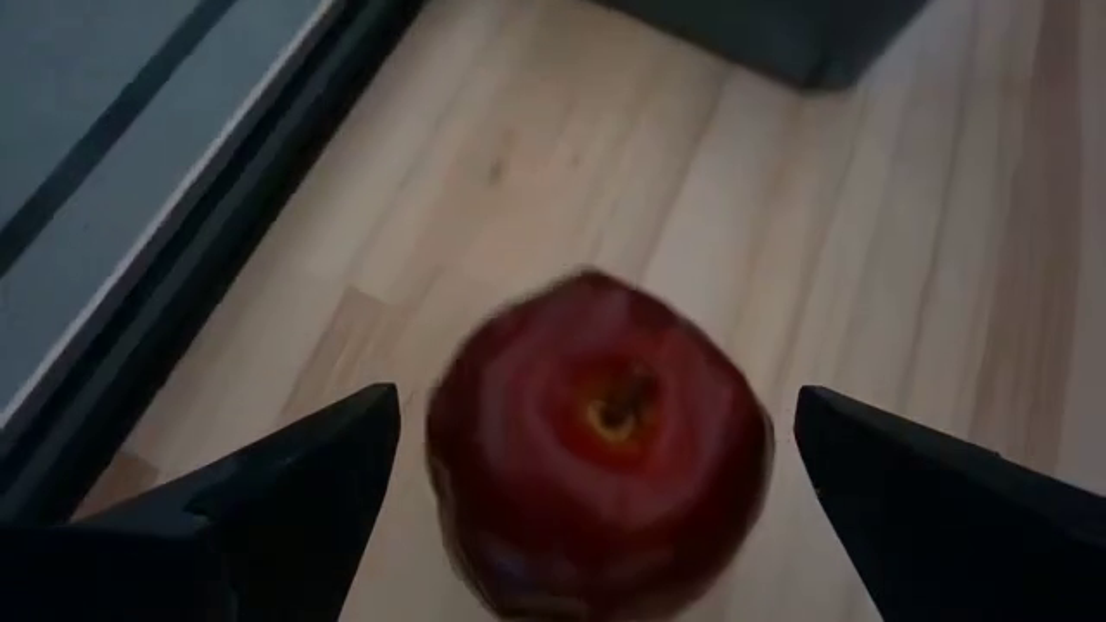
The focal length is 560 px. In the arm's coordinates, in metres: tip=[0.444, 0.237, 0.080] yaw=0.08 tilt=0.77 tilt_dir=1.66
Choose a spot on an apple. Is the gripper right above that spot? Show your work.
Apple: at (595, 439)
Where the gripper would land: (608, 413)
Error right in the picture: about -0.004 m
Error up in the picture: about -0.009 m
Picture right, in the arm's axes = (cos(yaw), sin(yaw)) = (cos(0.08), sin(0.08)) = (0.997, 0.080)
Picture up, in the arm's axes = (-sin(yaw), cos(yaw)) = (-0.080, 0.997)
Move = error right * picture right + error up * picture up = -0.004 * (0.997, 0.080) + (-0.009) * (-0.080, 0.997) = (-0.003, -0.009) m
Target = tip + move = (0.444, 0.237) + (-0.003, -0.009) = (0.441, 0.228) m
Length of the move = sqrt((-0.003)^2 + (-0.009)^2) = 0.009 m
Lined up (within 0.02 m)? 0.009 < 0.02, so yes
